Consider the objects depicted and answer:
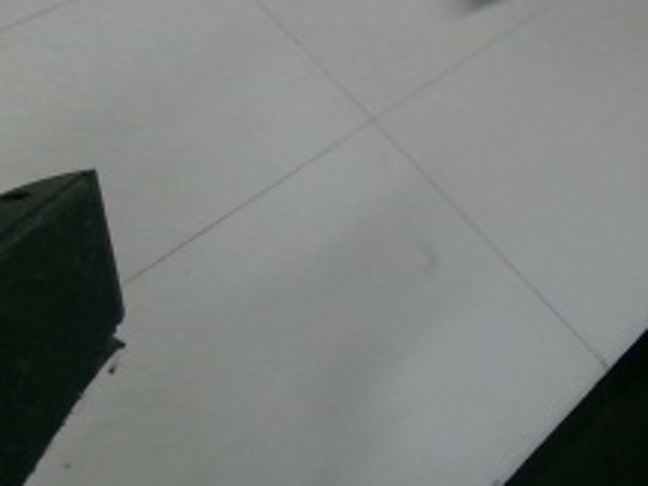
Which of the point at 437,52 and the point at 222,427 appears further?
the point at 437,52

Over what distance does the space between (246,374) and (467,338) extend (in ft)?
0.209

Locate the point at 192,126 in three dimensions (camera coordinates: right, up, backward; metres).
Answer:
(-0.040, 0.036, -0.206)

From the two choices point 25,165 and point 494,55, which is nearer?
point 25,165

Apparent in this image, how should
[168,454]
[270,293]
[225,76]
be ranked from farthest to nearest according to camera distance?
1. [225,76]
2. [270,293]
3. [168,454]

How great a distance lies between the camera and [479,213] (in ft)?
0.669

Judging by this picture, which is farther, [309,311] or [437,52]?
[437,52]

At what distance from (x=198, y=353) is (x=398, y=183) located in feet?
0.263

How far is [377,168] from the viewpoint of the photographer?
20.7cm

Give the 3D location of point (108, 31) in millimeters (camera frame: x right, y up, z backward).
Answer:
(-68, 68, -218)

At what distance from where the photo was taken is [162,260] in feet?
0.612

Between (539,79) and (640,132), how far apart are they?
4.2 centimetres

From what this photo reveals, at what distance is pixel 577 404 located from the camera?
181 millimetres

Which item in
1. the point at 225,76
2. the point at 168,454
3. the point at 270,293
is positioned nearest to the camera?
the point at 168,454

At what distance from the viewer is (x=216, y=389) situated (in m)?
0.173

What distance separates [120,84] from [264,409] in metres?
0.111

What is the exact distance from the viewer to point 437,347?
0.184m

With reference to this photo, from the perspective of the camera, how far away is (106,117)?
8.04 inches

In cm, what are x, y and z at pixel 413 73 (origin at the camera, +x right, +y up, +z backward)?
(3.2, 5.9, -22.5)

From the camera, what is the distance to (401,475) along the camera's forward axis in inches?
6.60

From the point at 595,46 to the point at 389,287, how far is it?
0.133 meters

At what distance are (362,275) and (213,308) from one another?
43 millimetres

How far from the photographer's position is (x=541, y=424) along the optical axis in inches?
6.97
